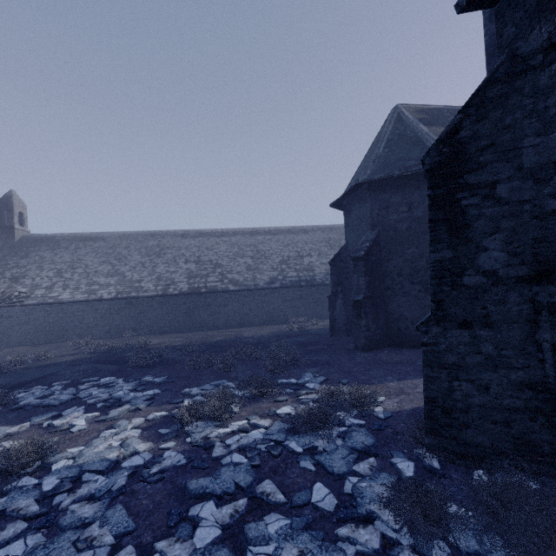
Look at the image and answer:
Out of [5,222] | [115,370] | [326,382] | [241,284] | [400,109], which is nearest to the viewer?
[326,382]

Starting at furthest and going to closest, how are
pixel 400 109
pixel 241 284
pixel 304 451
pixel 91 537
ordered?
pixel 241 284 → pixel 400 109 → pixel 304 451 → pixel 91 537

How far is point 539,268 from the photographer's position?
12.9ft

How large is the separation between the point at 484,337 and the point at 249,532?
4.21 m

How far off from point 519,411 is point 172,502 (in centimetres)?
522

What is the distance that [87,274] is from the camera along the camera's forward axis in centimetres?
2202

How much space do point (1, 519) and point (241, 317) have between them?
18015mm

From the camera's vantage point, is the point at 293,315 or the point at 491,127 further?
the point at 293,315

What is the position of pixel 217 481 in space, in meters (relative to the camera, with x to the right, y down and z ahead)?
(-0.93, 3.15, 4.30)

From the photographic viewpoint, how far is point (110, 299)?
66.6 feet

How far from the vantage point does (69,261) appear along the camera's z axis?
23.0 meters

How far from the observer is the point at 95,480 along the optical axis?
14.8 ft

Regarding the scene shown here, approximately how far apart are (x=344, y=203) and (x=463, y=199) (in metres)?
11.1

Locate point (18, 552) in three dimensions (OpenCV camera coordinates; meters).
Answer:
(-3.11, 3.28, 3.33)

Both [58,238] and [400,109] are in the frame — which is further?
[58,238]

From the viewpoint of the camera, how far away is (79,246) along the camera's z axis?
24656 millimetres

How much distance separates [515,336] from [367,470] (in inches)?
118

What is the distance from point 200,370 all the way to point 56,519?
6776 millimetres

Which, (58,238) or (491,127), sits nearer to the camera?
(491,127)

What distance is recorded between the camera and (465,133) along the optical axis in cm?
430

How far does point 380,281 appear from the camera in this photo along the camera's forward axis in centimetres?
1216

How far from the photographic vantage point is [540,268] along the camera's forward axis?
12.9 feet

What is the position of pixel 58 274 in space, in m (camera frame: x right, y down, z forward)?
(-17.16, -0.24, 21.75)
